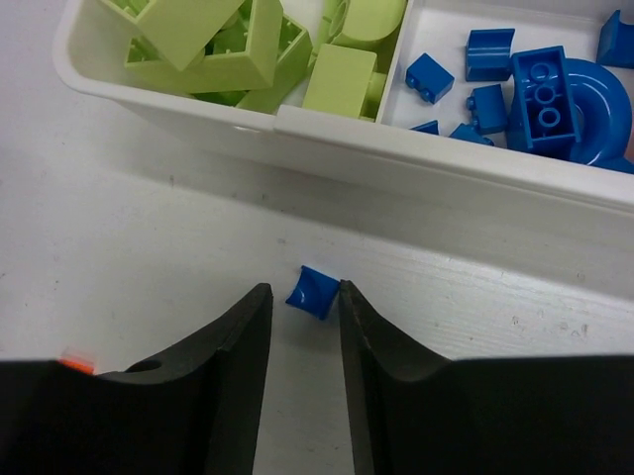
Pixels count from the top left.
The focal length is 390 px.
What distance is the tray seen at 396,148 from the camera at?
The z-distance from the camera to the tray seen at 396,148 is 3.7 in.
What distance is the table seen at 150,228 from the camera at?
The z-distance from the camera to the table seen at 150,228 is 6.7 in.
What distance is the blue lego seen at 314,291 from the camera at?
The z-distance from the camera to the blue lego seen at 314,291 is 6.0 in.
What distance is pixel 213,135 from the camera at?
The z-distance from the camera to pixel 213,135 is 5.1 in.
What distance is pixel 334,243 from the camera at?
The z-distance from the camera to pixel 334,243 is 6.2 in.
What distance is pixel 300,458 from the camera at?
The z-distance from the camera to pixel 300,458 is 5.8 in.
